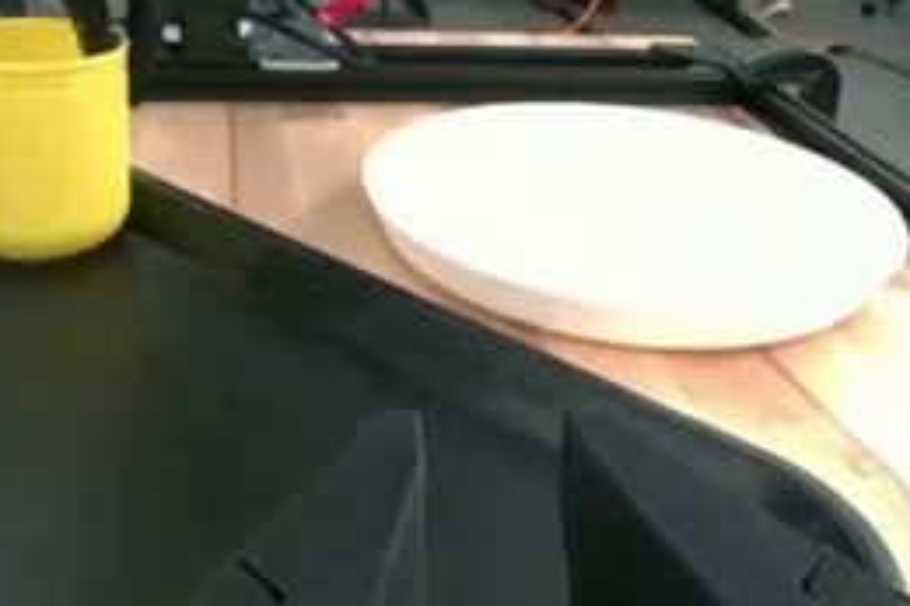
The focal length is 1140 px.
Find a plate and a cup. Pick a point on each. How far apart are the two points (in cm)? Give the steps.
Plate: pixel (642, 229), depth ≈ 57.4 cm
Cup: pixel (29, 166), depth ≈ 47.7 cm
Offset across the image ≈ 27.7 cm
Depth offset = 57.4 - 47.7 = 9.7 cm
Straight-line distance = √(offset across the image² + depth offset²) = √(27.7² + 9.7²) = 29.3 cm
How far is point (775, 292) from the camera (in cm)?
50.0
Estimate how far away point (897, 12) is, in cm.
440.6
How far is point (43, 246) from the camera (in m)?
0.500
